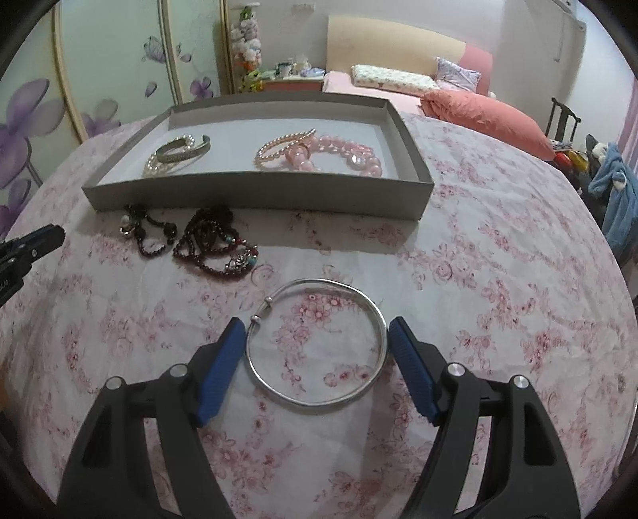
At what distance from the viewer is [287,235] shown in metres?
0.160

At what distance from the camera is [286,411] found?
0.319 ft

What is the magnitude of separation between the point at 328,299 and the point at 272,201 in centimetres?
8.0

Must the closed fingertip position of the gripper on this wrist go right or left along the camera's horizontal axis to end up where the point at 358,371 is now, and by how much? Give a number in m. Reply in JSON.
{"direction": "right", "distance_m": 0.019}

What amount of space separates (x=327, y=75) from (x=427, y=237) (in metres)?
1.958

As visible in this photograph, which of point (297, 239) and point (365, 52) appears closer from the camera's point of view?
point (297, 239)

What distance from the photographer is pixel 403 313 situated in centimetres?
12.8

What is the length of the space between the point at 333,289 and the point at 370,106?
26.5 cm

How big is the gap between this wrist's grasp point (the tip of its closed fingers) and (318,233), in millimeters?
63

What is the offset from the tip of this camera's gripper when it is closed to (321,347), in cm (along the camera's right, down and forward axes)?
(0.1, 0.7, -1.2)

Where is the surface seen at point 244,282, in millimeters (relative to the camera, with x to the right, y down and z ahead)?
(-43, 13, 138)

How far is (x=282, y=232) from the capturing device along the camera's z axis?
6.34 inches

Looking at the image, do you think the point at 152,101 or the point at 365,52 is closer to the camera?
the point at 152,101

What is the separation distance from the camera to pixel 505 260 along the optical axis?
151 millimetres

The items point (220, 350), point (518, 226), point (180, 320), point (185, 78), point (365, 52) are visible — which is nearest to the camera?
point (220, 350)

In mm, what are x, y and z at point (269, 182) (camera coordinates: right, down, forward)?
(-31, -51, 151)

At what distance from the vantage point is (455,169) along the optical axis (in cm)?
22.4

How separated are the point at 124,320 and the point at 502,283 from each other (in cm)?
25.8

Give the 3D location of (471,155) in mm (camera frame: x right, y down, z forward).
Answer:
(201, -138, 253)

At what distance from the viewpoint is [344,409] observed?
3.88 inches

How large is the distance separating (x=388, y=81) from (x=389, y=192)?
5.589 ft

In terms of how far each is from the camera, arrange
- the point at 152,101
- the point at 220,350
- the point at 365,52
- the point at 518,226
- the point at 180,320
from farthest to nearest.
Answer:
the point at 365,52, the point at 152,101, the point at 518,226, the point at 180,320, the point at 220,350

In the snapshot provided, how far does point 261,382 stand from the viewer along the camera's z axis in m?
0.105

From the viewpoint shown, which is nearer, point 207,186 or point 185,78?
point 207,186

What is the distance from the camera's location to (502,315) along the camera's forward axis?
12.4 cm

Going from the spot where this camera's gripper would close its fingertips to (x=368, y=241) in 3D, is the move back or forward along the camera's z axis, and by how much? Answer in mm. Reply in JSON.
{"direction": "forward", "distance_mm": 29}

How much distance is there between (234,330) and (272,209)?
99mm
